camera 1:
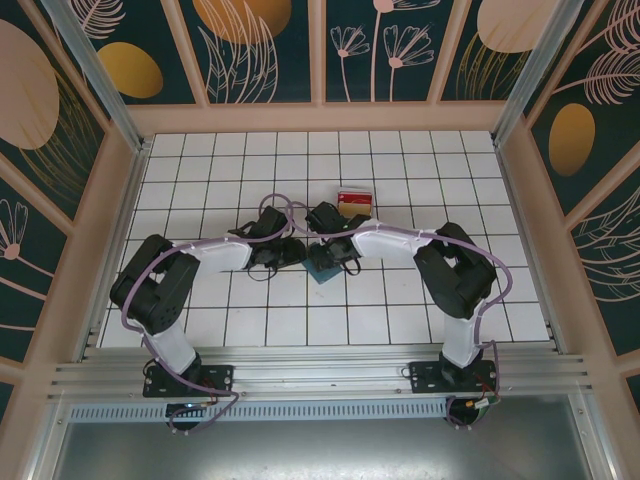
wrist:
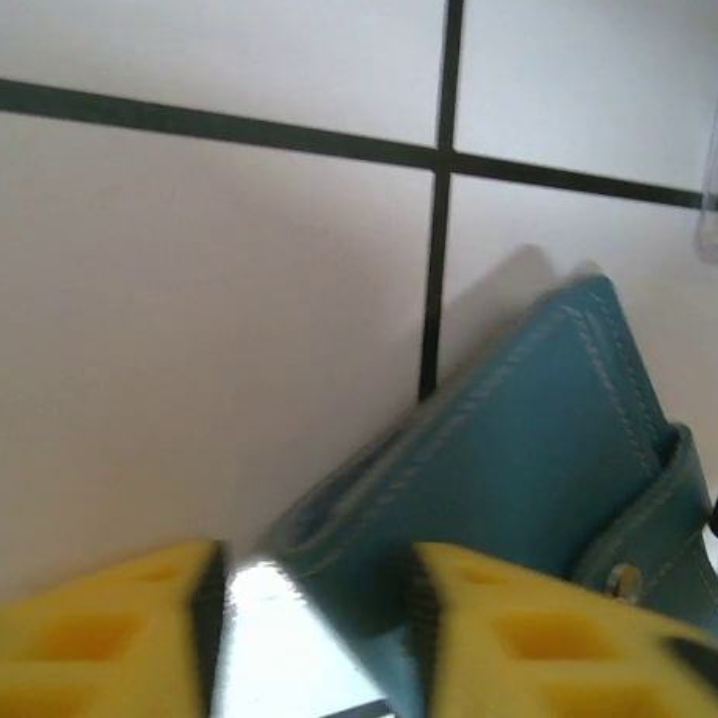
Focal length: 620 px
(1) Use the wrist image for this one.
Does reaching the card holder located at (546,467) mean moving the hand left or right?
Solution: right
